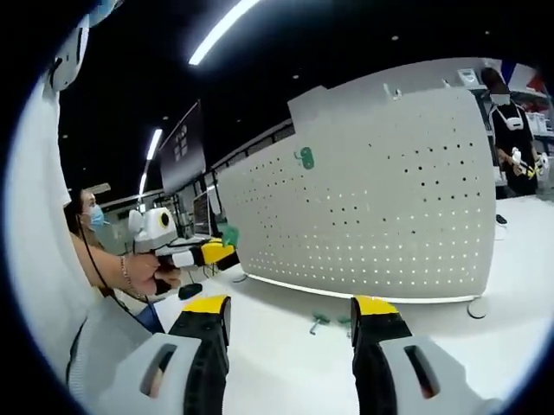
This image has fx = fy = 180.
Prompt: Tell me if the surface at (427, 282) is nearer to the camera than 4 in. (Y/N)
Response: N.

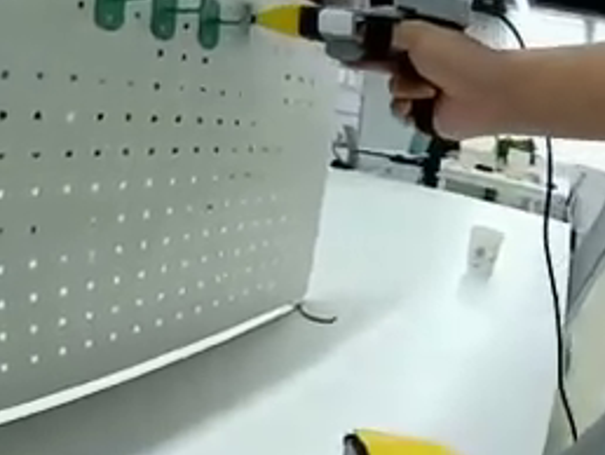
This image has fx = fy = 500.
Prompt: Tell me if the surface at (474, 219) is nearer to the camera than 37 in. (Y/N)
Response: N.

